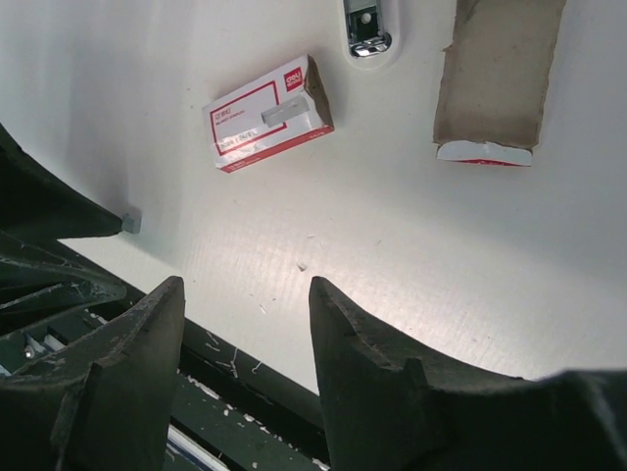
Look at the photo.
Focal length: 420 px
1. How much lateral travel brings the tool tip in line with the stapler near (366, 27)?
Right: 54 millimetres
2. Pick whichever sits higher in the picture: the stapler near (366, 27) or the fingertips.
The stapler near (366, 27)
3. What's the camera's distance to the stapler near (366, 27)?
186 millimetres
